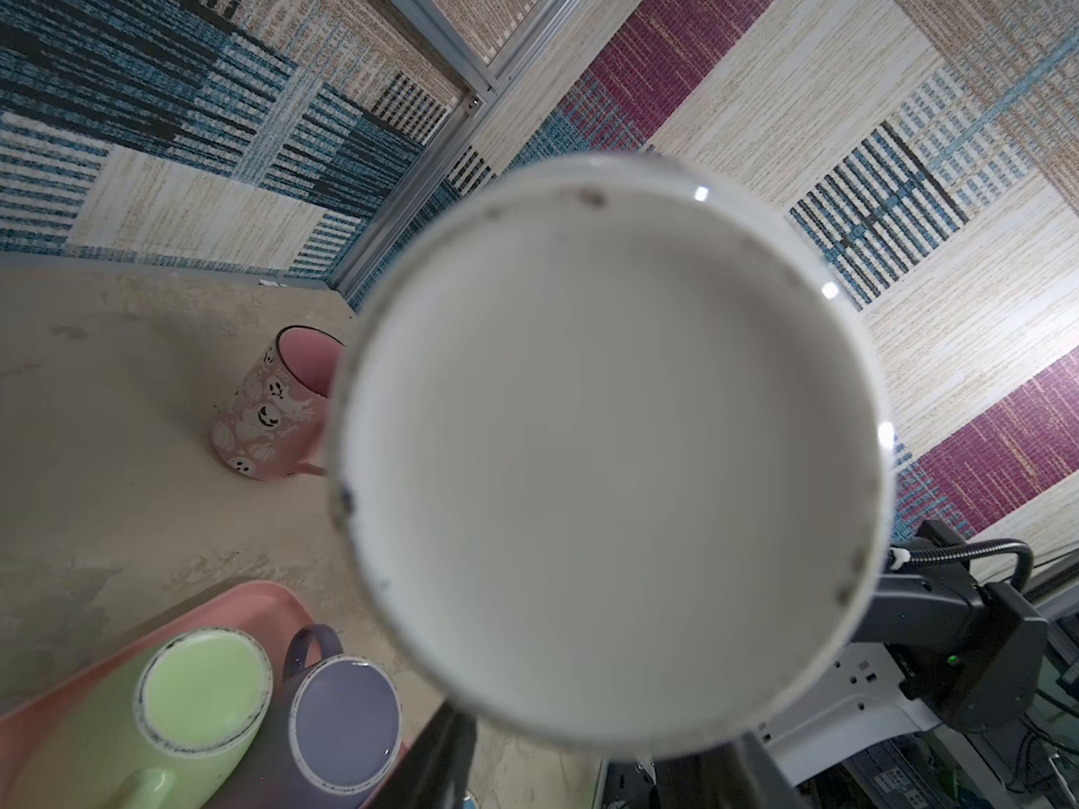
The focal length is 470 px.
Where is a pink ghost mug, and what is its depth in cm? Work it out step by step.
Location: (268, 430)
Endpoints: (264, 480), (285, 328)
Apparent span = √((285 - 264)² + (480 - 328)²) = 153 px
Actual span ≈ 13.3 cm
Distance = focal length · actual span / apparent span = 470 · 13.3 / 153 = 40.9 cm
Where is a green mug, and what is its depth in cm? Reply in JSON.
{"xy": [152, 741], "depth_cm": 20.4}
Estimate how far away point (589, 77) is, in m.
0.67
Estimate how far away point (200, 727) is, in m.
0.22
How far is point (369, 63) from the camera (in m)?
0.55
